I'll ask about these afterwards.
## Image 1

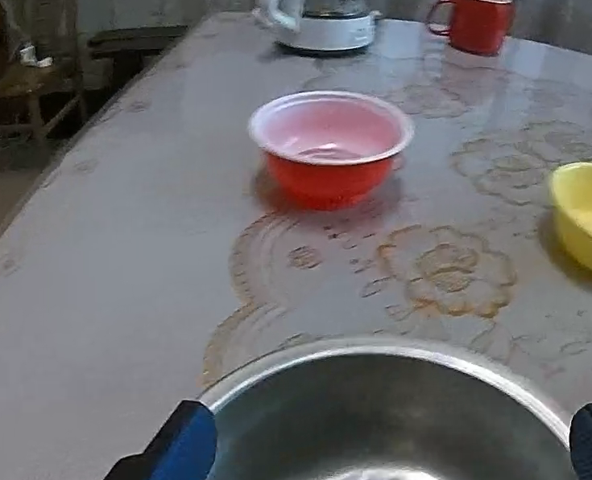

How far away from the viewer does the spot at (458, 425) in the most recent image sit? 189 mm
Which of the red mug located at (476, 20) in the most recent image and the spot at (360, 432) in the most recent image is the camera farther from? the red mug located at (476, 20) in the most recent image
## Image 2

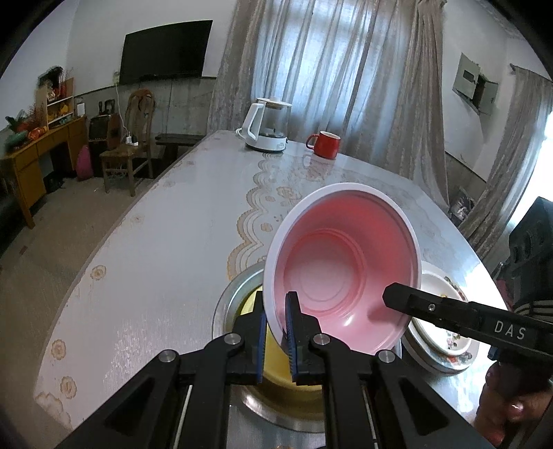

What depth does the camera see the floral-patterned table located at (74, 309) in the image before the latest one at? 283 mm
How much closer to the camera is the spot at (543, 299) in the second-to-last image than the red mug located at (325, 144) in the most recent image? 392 mm
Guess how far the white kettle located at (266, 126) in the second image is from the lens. 575 mm
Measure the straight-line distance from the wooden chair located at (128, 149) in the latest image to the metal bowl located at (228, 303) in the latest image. 2040 mm
